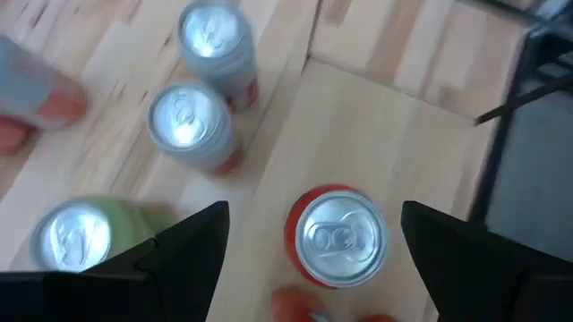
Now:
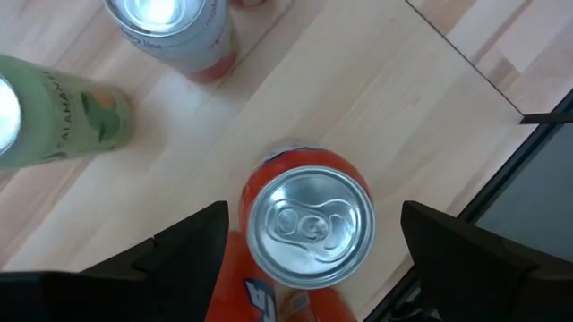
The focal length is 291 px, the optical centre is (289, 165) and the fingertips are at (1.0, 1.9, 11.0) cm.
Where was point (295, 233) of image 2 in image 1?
[331, 245]
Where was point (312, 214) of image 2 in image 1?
[338, 227]
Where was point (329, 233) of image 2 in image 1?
[355, 238]
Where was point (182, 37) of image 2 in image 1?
[206, 145]
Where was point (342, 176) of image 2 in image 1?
[350, 195]
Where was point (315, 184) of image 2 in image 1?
[333, 206]
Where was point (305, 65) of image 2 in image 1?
[297, 137]
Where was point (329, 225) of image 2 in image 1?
[353, 232]
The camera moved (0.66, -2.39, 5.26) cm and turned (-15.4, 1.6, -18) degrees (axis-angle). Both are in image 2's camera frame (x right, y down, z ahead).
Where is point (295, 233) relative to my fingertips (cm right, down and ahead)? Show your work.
In image 1: (331, 245)
Lens distortion: small
With the camera's turn undone = (331, 245) rotated by (15.4, -1.6, 18) degrees = (308, 173)
Parallax in y = 173 − 233 = -60 px
Pixels from centre = 173 − 165 = 8 px
Depth = (focal length × move down − pixels from centre × move ahead) / parallax = (291 × (-2.39) − 8 × 5.26) / (-60) = (-695.49 − 42.08) / (-60) = -737.57 / (-60) = 12.3 cm
Right of the camera = (x − centre x) × depth / focal length = (295 − 289) × 12.3 / 291 = 0.3 cm
Down from the camera = (y − centre y) × depth / focal length = (233 − 165) × 12.3 / 291 = 2.9 cm
From the fingertips = (right, down, depth) − fingertips = (0.3, 2.9, 12.3) − (1.0, 1.9, 11.0) = (-0.7, 1.0, 1.3) cm
Between the fingers? maybe
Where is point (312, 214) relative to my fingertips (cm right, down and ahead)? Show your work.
In image 1: (338, 227)
Lens distortion: small
With the camera's turn undone = (338, 227) rotated by (15.4, -1.6, 18) degrees = (320, 159)
Parallax in y = 159 − 214 = -55 px
Pixels from centre = 159 − 165 = -6 px
Depth = (focal length × move down − pixels from centre × move ahead) / parallax = (291 × (-2.39) − (-6) × 5.26) / (-55) = (-695.49 − (-31.56)) / (-55) = -663.93 / (-55) = 12.1 cm
Right of the camera = (x − centre x) × depth / focal length = (312 − 289) × 12.1 / 291 = 1.0 cm
Down from the camera = (y − centre y) × depth / focal length = (214 − 165) × 12.1 / 291 = 2.0 cm
From the fingertips = (right, down, depth) − fingertips = (1.0, 2.0, 12.1) − (1.0, 1.9, 11.0) = (0.0, 0.1, 1.1) cm
Between the fingers? maybe
